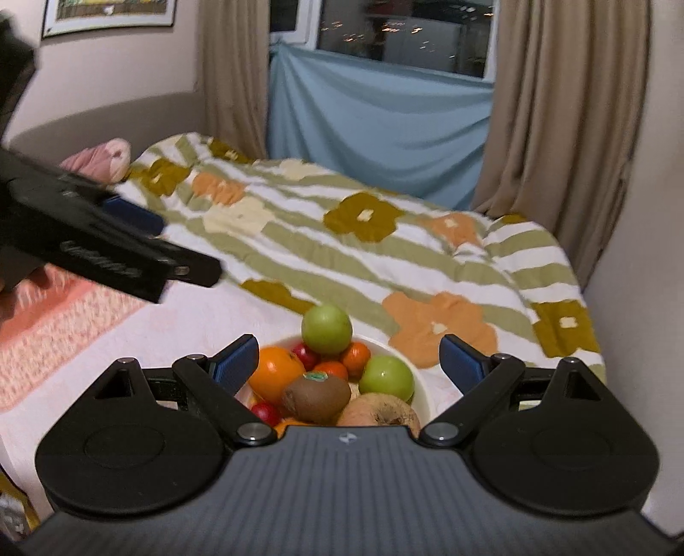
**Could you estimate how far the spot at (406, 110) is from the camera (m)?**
1.322 m

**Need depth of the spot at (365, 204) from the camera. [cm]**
104.4 cm

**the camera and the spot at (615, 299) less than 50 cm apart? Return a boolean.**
false

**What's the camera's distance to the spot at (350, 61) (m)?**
1.306 m

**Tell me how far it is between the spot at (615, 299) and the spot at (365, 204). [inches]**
38.6 in

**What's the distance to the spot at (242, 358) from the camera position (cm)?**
11.3 cm

